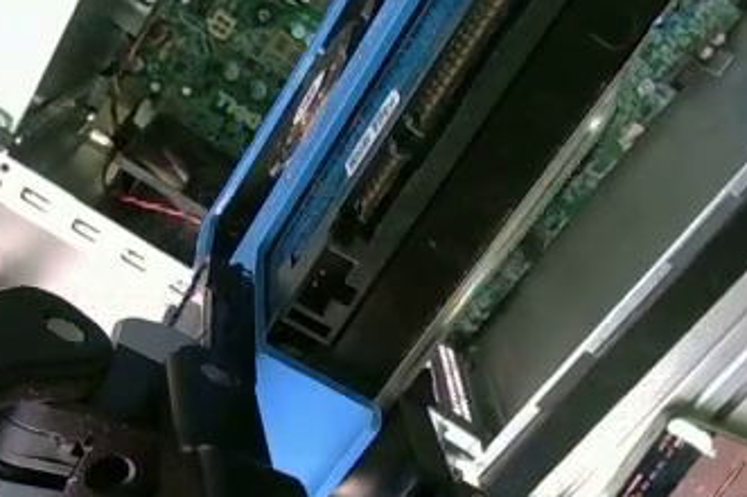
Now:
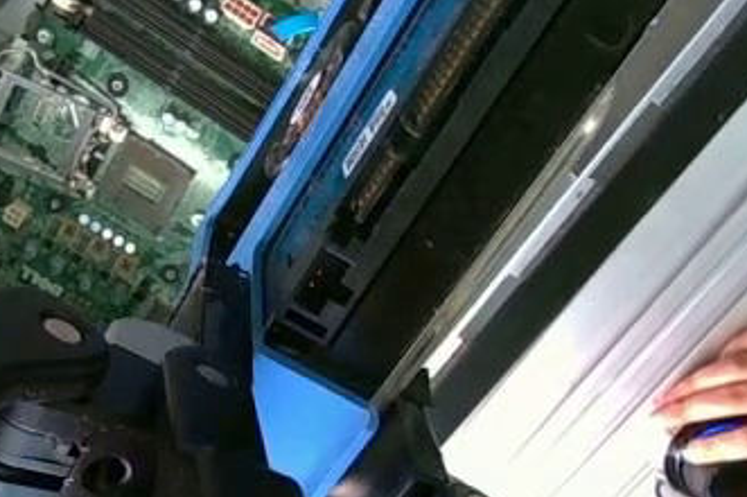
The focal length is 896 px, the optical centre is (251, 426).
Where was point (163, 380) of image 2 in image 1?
on the gripper
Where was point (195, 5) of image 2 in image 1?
out of view
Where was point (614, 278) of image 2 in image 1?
out of view
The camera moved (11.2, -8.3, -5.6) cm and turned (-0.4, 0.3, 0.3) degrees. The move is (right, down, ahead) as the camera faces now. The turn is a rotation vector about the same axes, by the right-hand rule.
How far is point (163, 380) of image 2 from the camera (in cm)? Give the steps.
Match in image 1: it moves with the camera, so can't triangulate
Estimated depth ≈ 11.4 cm
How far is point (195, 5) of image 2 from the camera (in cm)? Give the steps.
Match in image 1: out of view, so can't triangulate
Estimated depth ≈ 43.1 cm
